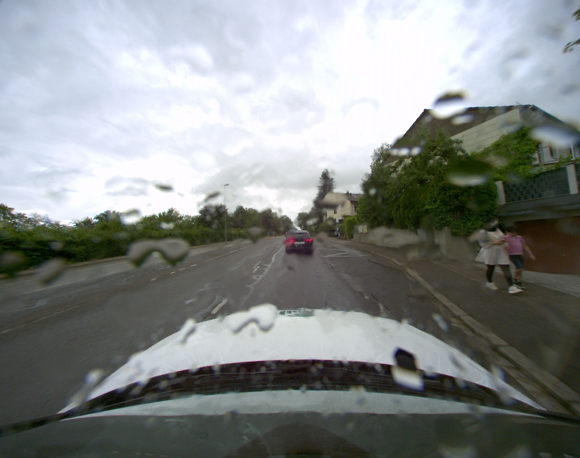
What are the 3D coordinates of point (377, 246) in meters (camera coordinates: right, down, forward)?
(5.93, 1.31, 15.39)

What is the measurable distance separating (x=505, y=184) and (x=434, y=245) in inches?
162

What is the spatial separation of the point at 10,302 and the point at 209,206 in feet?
109

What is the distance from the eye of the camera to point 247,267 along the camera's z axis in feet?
28.9

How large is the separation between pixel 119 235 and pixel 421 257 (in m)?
24.4

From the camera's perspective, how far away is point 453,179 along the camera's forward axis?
8.75 metres

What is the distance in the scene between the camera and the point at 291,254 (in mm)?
13178

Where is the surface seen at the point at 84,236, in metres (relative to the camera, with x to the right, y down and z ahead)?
(-15.82, 0.62, 16.38)

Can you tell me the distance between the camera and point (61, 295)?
5.66 m

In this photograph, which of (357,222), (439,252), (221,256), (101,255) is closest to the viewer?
(439,252)

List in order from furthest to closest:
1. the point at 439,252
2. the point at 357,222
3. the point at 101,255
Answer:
the point at 357,222
the point at 101,255
the point at 439,252

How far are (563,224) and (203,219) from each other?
38.2 meters

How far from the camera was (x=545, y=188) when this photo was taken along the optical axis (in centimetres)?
859

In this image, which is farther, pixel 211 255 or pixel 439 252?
pixel 211 255

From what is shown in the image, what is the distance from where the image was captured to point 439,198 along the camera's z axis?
892 centimetres

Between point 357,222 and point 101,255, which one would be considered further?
point 357,222

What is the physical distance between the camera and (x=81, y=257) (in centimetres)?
1629

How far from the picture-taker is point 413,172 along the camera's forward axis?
35.7 feet

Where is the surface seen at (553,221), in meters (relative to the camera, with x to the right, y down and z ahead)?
(10.15, -0.23, 8.50)

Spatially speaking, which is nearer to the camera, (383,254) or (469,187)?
(469,187)

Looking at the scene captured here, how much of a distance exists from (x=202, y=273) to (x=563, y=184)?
13.9m

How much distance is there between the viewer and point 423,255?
31.1 feet

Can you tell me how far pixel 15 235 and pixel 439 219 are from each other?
22.7 m
